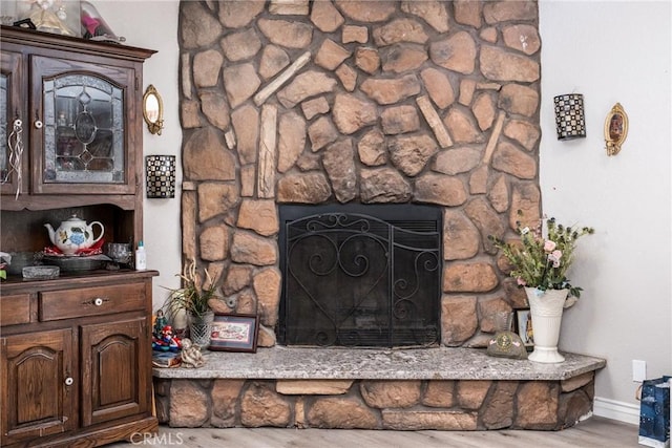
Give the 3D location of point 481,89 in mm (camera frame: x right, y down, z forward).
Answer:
(814, -752, 3723)

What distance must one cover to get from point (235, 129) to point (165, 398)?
4.81ft

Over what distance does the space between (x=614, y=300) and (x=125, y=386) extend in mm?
2481

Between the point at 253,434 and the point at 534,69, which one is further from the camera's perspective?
the point at 534,69

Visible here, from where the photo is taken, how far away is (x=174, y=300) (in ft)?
11.7

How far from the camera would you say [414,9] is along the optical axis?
3.69 meters

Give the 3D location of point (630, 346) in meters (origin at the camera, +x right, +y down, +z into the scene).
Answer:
(1.51, 0.63, 3.41)

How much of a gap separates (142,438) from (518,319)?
2047mm

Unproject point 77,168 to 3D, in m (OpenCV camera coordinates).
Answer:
(-1.15, -0.25, 2.97)

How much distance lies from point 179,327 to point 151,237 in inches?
20.0

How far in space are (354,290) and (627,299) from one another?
143 cm

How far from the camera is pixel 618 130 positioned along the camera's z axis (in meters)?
3.43

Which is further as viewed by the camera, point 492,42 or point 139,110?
point 492,42

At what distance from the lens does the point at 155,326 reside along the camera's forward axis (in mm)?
3436

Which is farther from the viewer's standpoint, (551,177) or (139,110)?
(551,177)

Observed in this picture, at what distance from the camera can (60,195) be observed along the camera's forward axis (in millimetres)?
2916

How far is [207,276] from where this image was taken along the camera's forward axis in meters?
3.66

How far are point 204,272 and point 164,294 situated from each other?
0.80ft

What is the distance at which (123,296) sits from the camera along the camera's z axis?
3.04 m

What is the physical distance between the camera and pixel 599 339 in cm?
354

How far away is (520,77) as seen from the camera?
3736 millimetres
